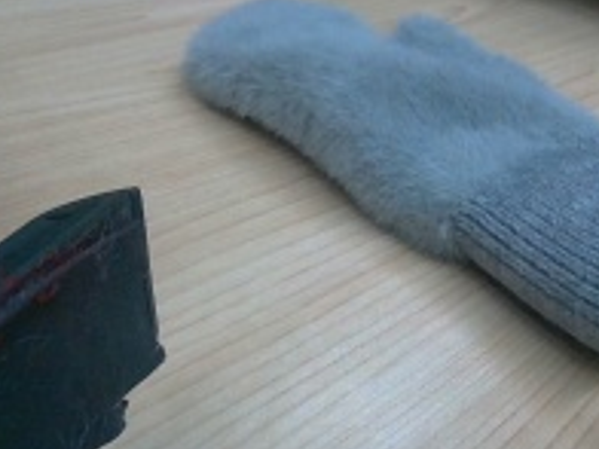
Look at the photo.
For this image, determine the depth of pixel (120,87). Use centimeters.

Roughly 28.0cm

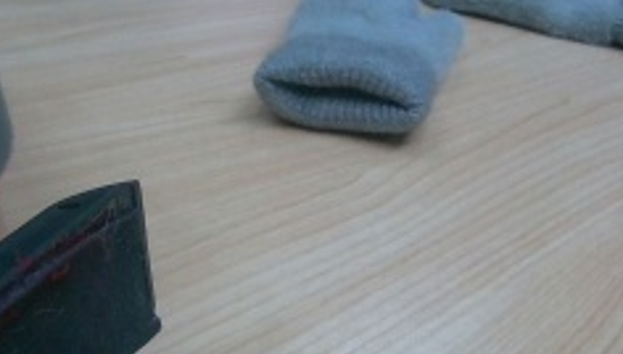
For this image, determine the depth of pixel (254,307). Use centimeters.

Roughly 18.0cm

